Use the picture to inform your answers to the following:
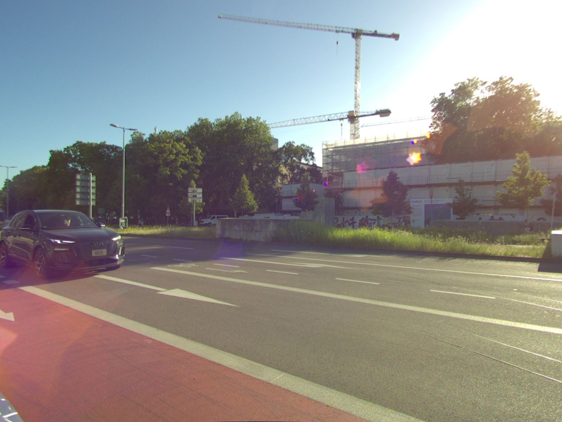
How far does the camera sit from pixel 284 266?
985 cm

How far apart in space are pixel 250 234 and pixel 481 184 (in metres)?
38.1

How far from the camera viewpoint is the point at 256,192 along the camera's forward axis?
79009 millimetres

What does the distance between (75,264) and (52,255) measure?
22.4 inches

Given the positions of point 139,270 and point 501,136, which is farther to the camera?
point 501,136

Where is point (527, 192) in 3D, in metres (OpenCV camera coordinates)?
(16.53, -1.18, 24.70)

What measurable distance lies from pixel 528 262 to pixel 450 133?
162 ft

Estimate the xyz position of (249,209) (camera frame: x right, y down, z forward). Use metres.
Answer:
(-3.68, -0.21, 40.85)

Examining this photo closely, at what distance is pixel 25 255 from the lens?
28.1 ft

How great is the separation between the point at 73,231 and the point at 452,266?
33.3 ft

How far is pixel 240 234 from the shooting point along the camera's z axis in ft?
57.8

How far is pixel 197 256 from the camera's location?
12.4 metres

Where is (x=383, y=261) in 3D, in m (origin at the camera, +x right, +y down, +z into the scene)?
(3.01, 1.46, 10.60)

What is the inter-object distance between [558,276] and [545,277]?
1.60ft

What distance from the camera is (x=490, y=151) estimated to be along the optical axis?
49741 mm

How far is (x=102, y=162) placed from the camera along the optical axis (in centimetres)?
7358

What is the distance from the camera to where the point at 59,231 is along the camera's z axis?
8756mm

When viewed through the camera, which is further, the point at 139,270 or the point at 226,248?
the point at 226,248

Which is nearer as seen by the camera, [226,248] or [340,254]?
[340,254]

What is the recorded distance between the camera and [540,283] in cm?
721

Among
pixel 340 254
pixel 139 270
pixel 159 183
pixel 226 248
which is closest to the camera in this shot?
pixel 139 270

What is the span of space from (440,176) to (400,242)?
38.0 m

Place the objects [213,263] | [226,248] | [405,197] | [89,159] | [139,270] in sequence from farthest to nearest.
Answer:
[89,159] > [405,197] > [226,248] > [213,263] > [139,270]
